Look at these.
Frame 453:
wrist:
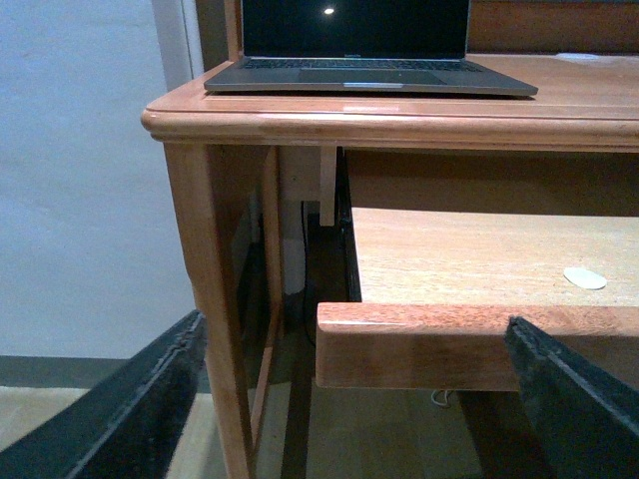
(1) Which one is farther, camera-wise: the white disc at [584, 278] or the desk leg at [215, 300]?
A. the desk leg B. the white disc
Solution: A
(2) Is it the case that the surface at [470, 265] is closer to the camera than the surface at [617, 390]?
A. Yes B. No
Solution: B
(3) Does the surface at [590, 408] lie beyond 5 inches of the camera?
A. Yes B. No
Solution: B
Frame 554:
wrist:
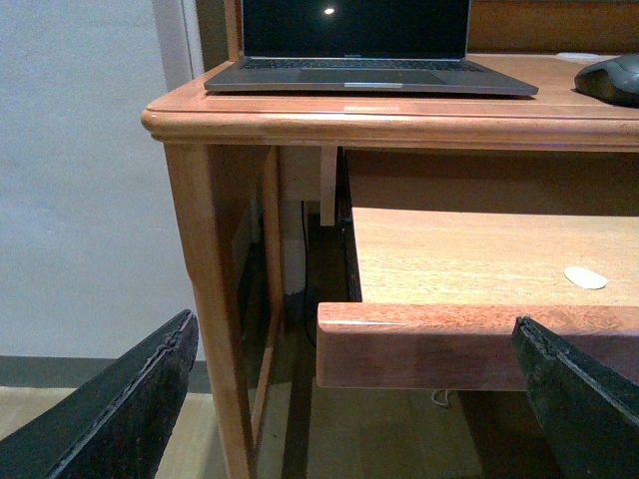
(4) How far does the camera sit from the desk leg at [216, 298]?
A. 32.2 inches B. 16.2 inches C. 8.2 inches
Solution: B
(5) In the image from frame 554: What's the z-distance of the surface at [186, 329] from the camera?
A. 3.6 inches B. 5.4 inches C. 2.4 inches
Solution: A
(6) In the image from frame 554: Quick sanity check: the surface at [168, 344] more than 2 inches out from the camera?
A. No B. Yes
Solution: B
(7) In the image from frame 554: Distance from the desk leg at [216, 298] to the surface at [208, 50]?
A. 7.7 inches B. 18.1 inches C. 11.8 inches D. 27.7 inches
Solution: B
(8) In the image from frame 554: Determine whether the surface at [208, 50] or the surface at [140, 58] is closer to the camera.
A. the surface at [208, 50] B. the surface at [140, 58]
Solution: B
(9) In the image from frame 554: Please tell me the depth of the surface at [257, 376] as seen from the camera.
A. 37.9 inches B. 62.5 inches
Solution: A
